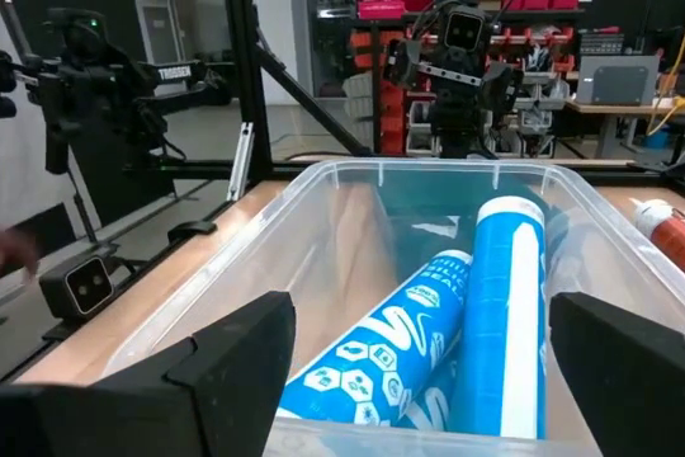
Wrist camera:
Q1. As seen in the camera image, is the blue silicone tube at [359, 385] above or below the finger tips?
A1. below

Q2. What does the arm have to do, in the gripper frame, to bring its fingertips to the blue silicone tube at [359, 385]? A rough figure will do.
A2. 2 cm left, then 6 cm down, then 4 cm forward

